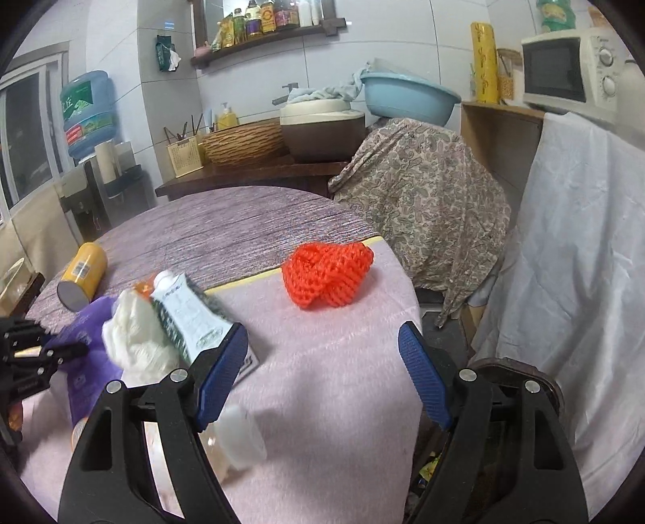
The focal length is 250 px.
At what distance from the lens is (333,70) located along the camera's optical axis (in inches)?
33.36

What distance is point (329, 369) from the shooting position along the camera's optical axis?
176mm

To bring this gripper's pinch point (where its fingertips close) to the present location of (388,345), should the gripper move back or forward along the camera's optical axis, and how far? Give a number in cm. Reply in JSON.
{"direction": "forward", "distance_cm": 5.8}

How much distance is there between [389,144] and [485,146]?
64.4 centimetres

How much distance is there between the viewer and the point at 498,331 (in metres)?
0.484

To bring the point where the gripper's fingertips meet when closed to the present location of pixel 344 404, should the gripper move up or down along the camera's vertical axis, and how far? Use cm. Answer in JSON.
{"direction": "down", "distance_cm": 6.4}

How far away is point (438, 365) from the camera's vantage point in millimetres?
78

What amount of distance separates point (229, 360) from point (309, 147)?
2.170ft

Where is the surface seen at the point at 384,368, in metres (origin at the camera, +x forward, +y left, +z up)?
(0.171, -0.046, -0.082)

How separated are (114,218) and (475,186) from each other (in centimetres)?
133.0

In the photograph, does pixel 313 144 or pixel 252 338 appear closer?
pixel 252 338

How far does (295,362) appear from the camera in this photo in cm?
18.4

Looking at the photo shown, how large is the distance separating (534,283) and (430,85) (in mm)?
578

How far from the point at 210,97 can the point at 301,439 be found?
4.535 ft

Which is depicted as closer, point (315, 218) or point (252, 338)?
point (252, 338)

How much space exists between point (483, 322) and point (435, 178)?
1.473 ft

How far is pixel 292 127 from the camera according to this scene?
0.620 meters

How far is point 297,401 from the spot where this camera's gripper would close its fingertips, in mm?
73

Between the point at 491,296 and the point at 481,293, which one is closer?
the point at 491,296

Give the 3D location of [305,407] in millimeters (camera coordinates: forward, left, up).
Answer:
(152, 13, -103)

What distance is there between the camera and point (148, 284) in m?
0.251

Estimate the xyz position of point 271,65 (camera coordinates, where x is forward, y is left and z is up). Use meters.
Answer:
(0.860, 0.240, 0.886)

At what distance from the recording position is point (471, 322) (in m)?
0.846

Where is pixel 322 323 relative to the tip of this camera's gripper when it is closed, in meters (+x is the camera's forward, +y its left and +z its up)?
(0.084, 0.002, -0.019)

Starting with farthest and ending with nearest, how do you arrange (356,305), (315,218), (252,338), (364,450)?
(315,218), (356,305), (252,338), (364,450)

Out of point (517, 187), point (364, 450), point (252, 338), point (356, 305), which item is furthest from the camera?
point (517, 187)

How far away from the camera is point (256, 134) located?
2.331ft
